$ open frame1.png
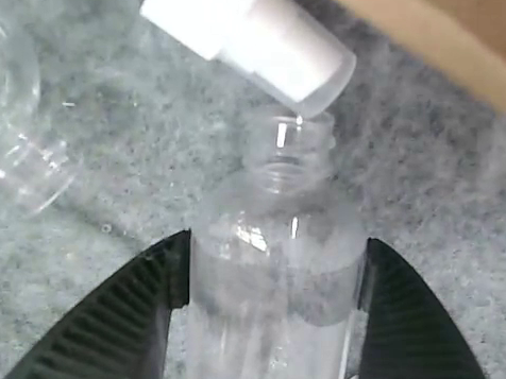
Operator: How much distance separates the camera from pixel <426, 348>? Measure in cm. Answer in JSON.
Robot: {"result_cm": 9}
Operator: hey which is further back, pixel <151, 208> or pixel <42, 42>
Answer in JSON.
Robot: {"result": "pixel <151, 208>"}
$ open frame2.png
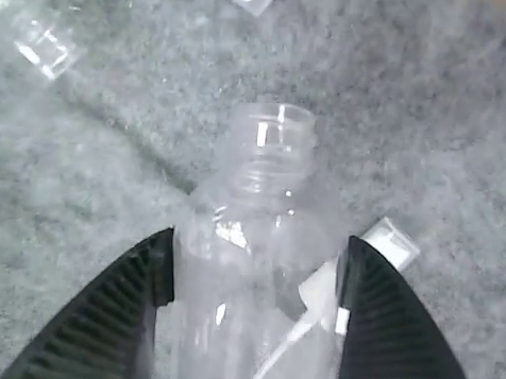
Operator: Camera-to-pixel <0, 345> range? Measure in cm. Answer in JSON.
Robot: {"result_cm": 21}
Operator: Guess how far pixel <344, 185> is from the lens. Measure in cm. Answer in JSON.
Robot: {"result_cm": 17}
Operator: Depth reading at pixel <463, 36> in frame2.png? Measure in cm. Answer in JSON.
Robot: {"result_cm": 14}
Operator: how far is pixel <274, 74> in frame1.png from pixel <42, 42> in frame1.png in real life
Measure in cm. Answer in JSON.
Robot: {"result_cm": 5}
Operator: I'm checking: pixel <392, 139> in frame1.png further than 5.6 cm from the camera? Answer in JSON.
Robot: {"result": true}
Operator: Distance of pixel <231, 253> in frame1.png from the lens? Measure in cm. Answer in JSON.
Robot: {"result_cm": 12}
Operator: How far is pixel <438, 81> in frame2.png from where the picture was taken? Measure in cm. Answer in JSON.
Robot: {"result_cm": 15}
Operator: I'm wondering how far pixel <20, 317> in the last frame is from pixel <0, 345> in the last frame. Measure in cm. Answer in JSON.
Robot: {"result_cm": 2}
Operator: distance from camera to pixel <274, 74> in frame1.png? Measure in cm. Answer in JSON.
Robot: {"result_cm": 10}
